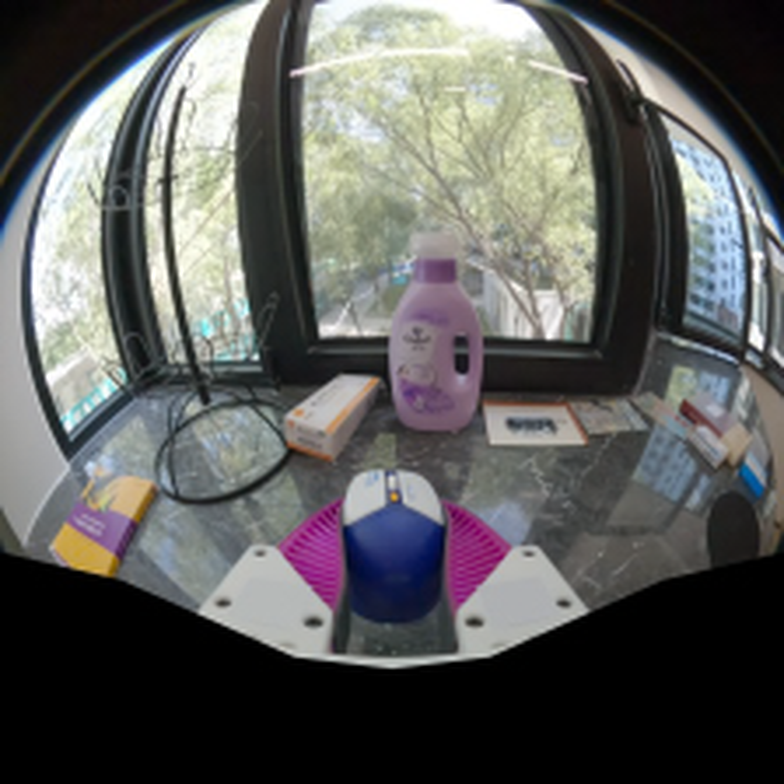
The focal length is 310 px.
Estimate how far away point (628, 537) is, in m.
0.233
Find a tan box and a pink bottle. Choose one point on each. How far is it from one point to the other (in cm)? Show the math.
Tan box: pixel (323, 421), depth ~ 38.9 cm
Pink bottle: pixel (428, 393), depth ~ 41.5 cm
Difference across the image ~ 14.3 cm
Depth difference = 41.5 - 38.9 = 2.6 cm
Total distance = sqrt(difference across the image**2 + depth difference**2) = sqrt(14.3**2 + 2.6**2) = 14.5 cm
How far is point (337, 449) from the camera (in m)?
0.406
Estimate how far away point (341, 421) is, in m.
0.400
